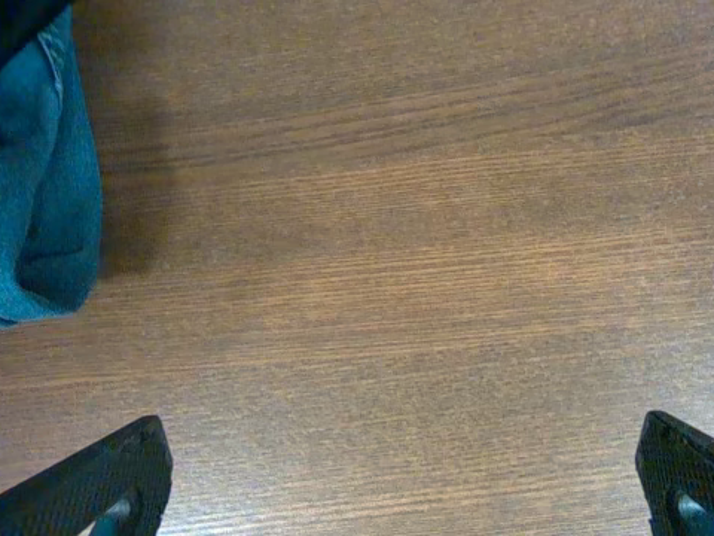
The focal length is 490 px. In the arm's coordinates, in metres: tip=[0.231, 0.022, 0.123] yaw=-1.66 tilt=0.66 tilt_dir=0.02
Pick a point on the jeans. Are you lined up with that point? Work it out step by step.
Jeans: at (12, 194)
Spot straight below the gripper: (429, 398)
Gap right in the image ≈ -0.170 m
Gap up in the image ≈ 0.082 m
Image right, in the arm's axes = (cos(yaw), sin(yaw)) = (cos(-1.66), sin(-1.66)) = (-0.089, -0.996)
Image up, in the arm's axes = (-sin(yaw), cos(yaw)) = (0.996, -0.089)
Move = gap right × image right + gap up × image up = -0.170 × (-0.089, -0.996) + 0.082 × (0.996, -0.089) = (0.097, 0.162) m
New position = tip + move = (0.231, 0.022) + (0.097, 0.162) = (0.328, 0.184) m
Length of the move = √(0.097² + 0.162²) = 0.189 m
Lined up (within 0.02 m)? 0.189 ≥ 0.02, so no
